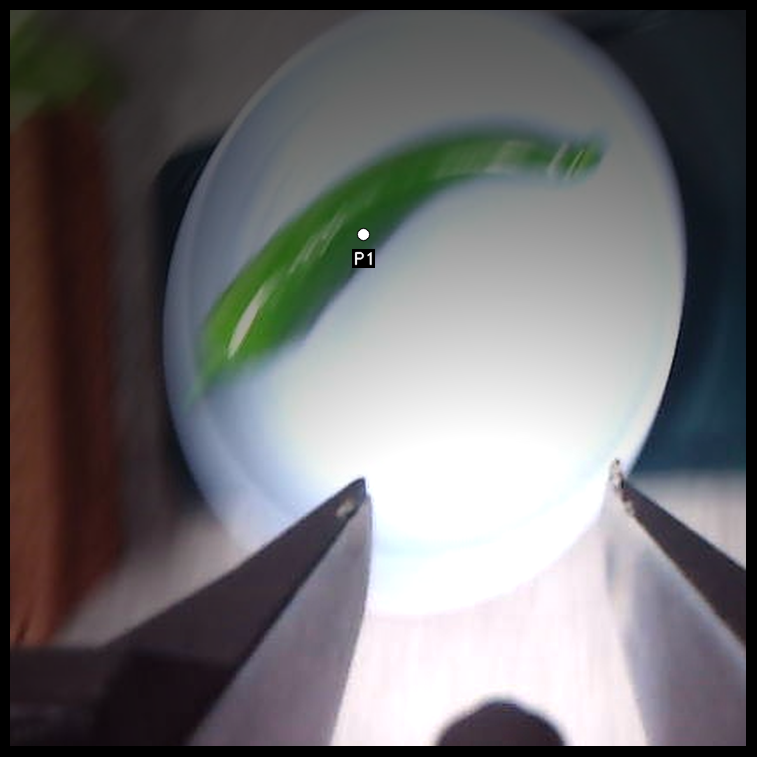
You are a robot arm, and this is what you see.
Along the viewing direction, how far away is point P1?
~27.6 centimeters
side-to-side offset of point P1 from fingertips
4.3 centimeters left
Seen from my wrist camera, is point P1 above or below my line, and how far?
0.9 centimeters up
